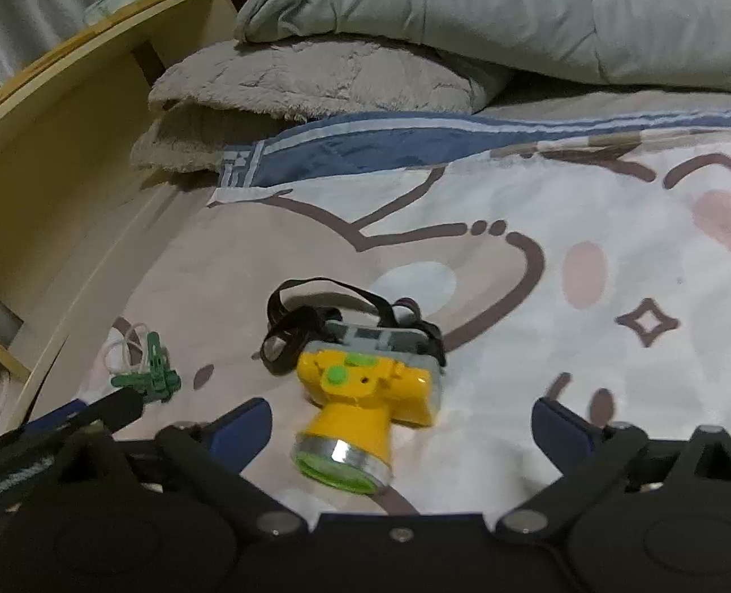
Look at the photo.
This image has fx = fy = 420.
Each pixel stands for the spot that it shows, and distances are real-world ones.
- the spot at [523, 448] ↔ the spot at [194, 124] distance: 55.5 centimetres
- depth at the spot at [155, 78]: 77.3 centimetres
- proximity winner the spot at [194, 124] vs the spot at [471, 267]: the spot at [471, 267]
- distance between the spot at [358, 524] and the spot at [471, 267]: 22.5 centimetres
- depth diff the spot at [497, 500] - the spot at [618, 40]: -15.5 centimetres
